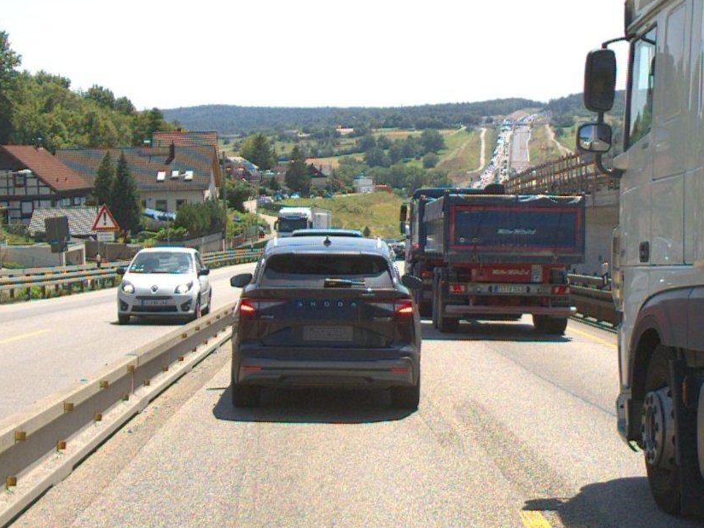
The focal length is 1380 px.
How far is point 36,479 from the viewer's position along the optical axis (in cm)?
829

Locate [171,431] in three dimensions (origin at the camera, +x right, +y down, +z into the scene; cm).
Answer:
(-150, 133, 1146)

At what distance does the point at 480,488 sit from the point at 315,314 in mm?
3721

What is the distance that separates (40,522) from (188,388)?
24.1 ft

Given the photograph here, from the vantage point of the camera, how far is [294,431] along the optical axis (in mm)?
11532

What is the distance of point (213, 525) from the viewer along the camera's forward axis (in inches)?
297

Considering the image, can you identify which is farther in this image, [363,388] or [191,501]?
[363,388]

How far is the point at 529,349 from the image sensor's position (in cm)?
2138

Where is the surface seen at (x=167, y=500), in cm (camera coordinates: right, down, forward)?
(-112, 137, 836)

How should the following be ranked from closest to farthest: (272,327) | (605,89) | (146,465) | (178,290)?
1. (605,89)
2. (146,465)
3. (272,327)
4. (178,290)

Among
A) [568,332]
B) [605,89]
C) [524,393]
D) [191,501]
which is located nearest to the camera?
[191,501]

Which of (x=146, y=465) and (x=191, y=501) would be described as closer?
(x=191, y=501)

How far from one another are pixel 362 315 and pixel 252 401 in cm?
147

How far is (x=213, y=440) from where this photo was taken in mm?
10975

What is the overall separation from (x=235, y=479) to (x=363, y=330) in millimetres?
3435

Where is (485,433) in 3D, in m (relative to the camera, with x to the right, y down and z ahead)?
(1.12, 1.35, 11.48)

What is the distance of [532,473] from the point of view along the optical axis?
31.1 ft

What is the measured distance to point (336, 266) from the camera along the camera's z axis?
12471mm

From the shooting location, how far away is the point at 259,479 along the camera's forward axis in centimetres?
905

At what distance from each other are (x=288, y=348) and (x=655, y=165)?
15.2 ft

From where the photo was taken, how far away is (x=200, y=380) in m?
16.0

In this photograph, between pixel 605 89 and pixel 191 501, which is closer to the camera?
pixel 191 501

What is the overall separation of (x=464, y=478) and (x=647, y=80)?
9.20 ft
